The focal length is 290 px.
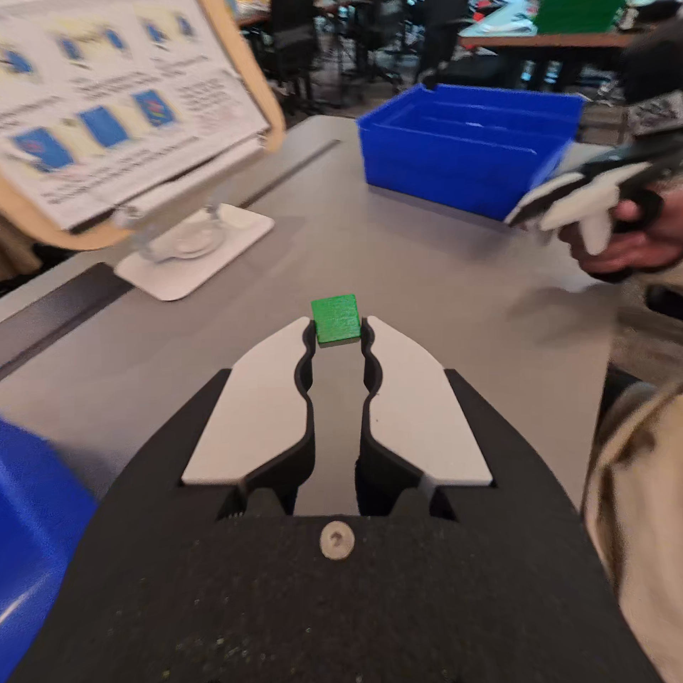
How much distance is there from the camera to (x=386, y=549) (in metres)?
0.05

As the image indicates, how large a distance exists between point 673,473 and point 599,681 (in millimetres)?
409

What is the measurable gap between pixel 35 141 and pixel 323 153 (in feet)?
1.72

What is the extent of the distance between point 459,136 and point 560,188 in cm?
38.1

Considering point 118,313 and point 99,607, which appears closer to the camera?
point 99,607

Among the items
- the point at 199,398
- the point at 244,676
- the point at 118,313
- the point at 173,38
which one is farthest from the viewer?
the point at 118,313

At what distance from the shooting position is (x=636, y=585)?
10.12 inches

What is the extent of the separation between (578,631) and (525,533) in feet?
0.05

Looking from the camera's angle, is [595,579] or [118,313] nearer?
[595,579]

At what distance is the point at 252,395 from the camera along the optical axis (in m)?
0.08

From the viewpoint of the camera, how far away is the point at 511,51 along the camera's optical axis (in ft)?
4.29

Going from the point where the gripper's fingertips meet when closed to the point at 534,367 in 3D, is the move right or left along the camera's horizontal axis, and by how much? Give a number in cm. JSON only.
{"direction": "right", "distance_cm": 19.6}

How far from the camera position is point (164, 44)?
1.025 ft

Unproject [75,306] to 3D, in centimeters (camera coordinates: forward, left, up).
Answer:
(41.7, 38.7, 5.0)

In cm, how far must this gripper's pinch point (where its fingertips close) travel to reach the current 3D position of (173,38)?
41.4

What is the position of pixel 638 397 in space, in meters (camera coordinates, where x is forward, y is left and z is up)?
(0.386, -0.400, -0.075)

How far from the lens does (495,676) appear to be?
36mm

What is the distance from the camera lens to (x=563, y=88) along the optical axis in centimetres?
198.0

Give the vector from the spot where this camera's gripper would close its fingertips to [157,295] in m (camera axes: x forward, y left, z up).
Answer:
(0.263, 0.260, 0.056)

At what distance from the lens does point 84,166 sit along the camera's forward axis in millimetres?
274

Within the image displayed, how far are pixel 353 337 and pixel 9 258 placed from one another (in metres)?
1.70

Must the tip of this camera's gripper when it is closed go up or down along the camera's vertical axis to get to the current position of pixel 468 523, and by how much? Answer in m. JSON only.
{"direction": "down", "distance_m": 0.044}

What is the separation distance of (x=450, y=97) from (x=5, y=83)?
616 millimetres

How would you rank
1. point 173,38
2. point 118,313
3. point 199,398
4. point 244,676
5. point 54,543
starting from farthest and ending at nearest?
point 118,313, point 173,38, point 54,543, point 199,398, point 244,676

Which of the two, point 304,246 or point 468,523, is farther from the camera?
point 304,246

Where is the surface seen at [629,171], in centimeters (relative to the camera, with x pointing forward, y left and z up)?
(23.4, -23.6, 13.9)

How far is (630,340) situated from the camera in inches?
43.84
